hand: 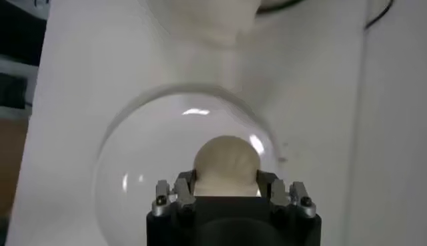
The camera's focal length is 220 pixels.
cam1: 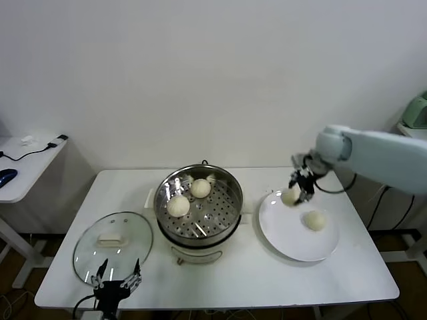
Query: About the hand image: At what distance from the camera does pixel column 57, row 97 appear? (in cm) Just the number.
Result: 36.5
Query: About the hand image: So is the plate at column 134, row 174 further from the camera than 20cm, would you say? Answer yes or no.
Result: Yes.
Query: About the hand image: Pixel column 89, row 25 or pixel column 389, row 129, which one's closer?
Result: pixel column 89, row 25
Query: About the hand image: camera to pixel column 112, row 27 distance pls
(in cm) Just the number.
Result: 37.9
